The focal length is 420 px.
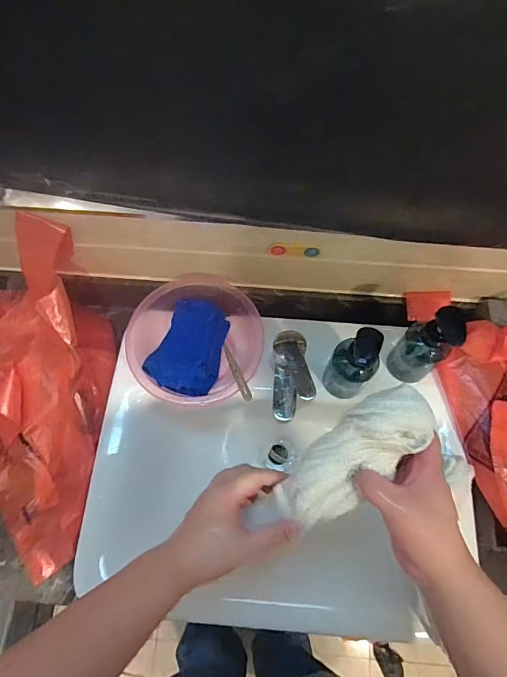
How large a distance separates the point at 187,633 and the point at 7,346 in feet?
2.816

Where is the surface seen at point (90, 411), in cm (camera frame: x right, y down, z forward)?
(-25.8, 11.5, 66.8)

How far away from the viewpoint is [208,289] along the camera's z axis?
66.5cm

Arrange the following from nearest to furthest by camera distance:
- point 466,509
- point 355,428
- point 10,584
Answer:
point 355,428 < point 466,509 < point 10,584

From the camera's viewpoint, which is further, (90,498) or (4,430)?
(4,430)

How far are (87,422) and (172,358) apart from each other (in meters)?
0.175

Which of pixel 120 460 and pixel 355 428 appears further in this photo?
pixel 120 460

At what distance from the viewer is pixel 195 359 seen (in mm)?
635

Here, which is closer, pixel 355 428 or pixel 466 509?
pixel 355 428

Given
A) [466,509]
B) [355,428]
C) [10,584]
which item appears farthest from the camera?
[10,584]

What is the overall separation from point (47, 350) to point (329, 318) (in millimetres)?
474

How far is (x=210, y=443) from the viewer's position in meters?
0.719

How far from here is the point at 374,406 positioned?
37.7cm

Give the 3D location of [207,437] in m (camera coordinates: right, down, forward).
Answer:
(-0.079, 0.168, 0.717)

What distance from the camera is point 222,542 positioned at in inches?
15.51

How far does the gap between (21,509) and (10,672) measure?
42.2cm

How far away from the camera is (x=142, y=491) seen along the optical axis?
650 millimetres

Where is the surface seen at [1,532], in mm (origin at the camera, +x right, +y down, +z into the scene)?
(-410, 315, 687)

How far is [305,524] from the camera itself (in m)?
0.412

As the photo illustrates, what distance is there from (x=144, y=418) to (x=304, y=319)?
308 millimetres

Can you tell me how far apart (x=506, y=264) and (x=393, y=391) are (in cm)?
43.0

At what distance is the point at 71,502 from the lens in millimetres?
648

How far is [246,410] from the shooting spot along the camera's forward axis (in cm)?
74.5
